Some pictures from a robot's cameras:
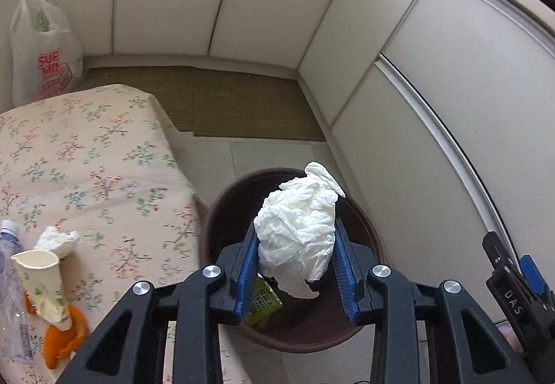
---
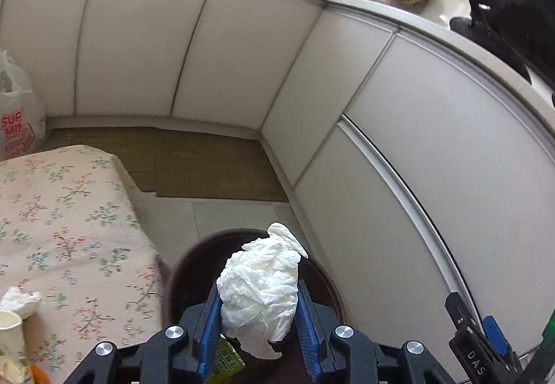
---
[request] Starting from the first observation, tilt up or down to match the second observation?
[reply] up
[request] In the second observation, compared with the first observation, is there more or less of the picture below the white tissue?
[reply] less
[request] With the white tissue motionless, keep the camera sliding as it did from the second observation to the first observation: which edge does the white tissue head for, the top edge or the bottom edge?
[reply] the top edge
